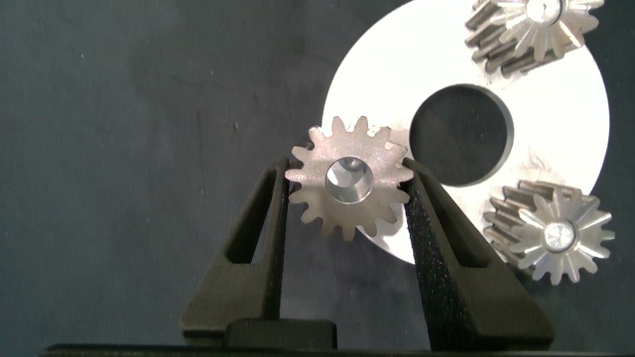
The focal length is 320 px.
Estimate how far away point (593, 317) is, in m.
0.178
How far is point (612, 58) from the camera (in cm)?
16.1
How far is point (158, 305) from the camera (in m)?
0.190
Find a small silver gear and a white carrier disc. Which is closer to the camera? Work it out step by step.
Small silver gear: at (349, 210), depth ≈ 10.7 cm
White carrier disc: at (575, 129), depth ≈ 16.0 cm
Comparison: 10.7 < 16.0
Answer: small silver gear
